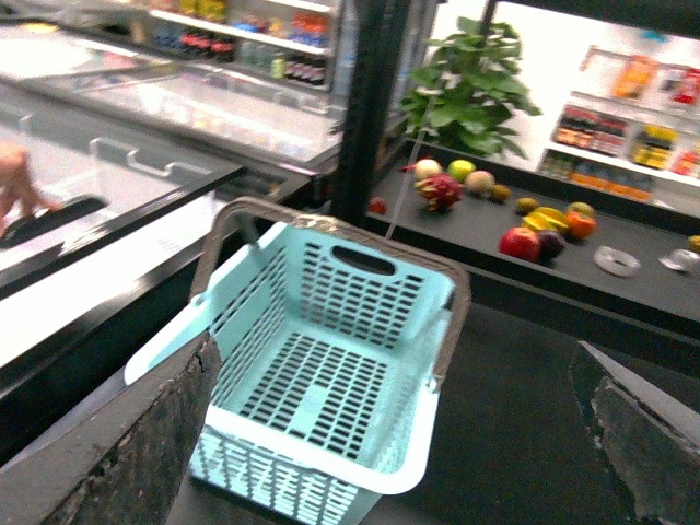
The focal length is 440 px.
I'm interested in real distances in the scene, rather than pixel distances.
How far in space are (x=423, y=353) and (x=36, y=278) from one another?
43.4 centimetres

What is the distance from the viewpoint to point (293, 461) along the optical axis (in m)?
0.376

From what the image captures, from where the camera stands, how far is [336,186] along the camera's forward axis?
954mm

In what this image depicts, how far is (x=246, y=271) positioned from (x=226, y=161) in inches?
19.89

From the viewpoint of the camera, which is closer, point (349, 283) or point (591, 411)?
point (591, 411)

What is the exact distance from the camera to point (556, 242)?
44.39 inches

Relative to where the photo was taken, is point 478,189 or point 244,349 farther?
point 478,189

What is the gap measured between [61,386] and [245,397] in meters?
0.229

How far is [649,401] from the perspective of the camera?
0.078m

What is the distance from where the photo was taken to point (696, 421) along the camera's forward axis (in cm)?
7.5

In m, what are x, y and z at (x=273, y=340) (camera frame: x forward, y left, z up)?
(0.714, 0.124, -0.118)

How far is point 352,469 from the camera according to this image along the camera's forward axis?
1.159ft

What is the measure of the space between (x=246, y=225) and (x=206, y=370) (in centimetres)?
45.4

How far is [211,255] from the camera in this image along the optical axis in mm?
472

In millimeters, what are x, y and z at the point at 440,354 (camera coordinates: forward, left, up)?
(433, -90, -86)

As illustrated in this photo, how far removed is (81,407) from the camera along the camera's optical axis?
1.613ft

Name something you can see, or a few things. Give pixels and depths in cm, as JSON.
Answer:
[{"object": "basket", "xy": [328, 384], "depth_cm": 66.8}]

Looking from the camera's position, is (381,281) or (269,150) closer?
(381,281)
